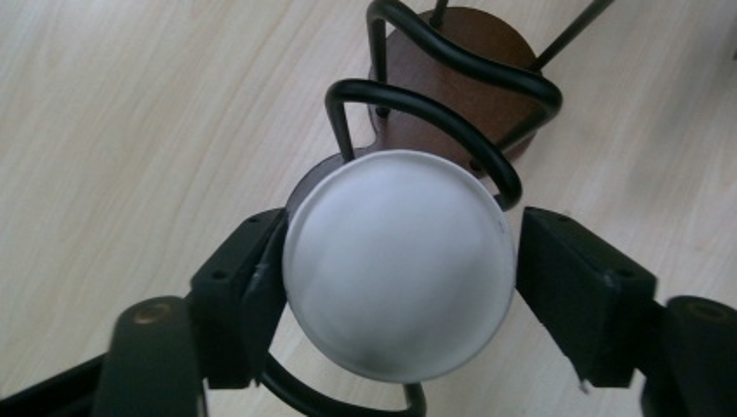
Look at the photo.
1. need distance the top cup at 395,264 to the spot at 148,322
Answer in centimeters. Round it. Just the number.
5
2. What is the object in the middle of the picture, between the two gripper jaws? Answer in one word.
Cup
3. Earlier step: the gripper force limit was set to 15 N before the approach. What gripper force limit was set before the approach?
The gripper force limit was set to 15 N.
4. how far is the spot at 484,393 from the spot at 492,139 in real life
Answer in centimeters. Round it. Just the number.
15
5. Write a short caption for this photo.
Gripper around a pale cup at a rack
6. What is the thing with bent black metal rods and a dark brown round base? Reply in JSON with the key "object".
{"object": "rack"}
7. Please verify whether the lens is less than 3 cm from the top cup at 395,264. (yes/no)
No
